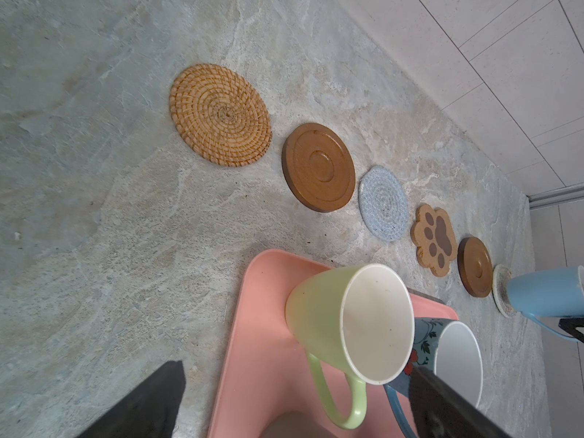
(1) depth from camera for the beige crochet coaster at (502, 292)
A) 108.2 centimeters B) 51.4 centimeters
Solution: B
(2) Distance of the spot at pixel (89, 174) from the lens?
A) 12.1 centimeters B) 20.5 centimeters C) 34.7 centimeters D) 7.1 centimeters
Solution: B
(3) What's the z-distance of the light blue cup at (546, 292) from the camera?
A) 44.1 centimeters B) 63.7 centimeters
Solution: A
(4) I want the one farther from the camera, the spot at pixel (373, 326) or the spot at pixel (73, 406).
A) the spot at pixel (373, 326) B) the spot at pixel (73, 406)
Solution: A
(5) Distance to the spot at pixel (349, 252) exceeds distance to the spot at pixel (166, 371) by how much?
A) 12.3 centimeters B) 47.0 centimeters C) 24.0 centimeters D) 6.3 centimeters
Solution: C
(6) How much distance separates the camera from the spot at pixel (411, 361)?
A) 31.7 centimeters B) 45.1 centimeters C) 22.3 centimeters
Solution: C
